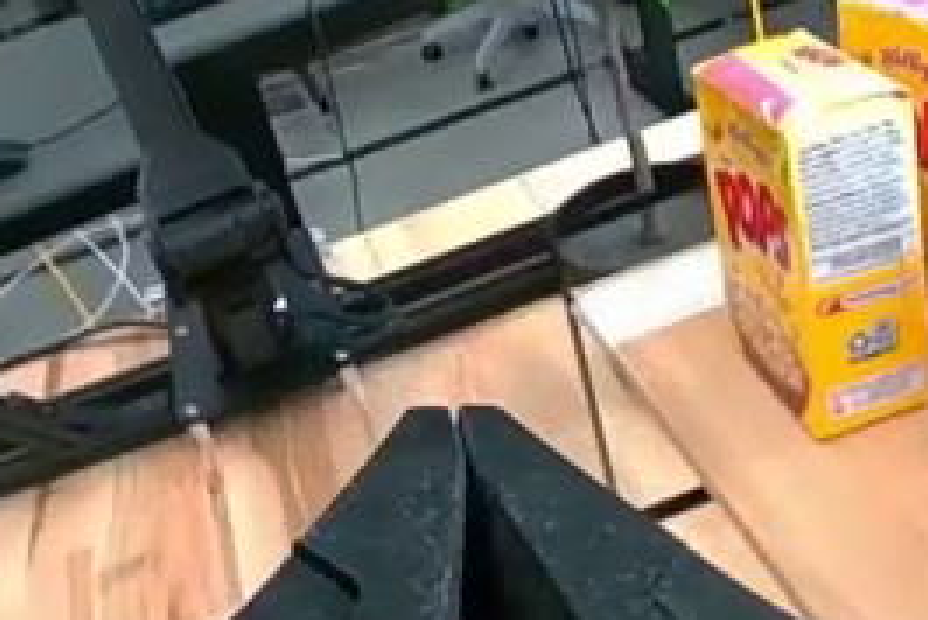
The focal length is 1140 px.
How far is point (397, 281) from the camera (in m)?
0.83
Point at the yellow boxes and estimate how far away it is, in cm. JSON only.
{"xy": [824, 225], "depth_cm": 35.3}
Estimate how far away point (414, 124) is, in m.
3.32
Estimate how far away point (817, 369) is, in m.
0.38
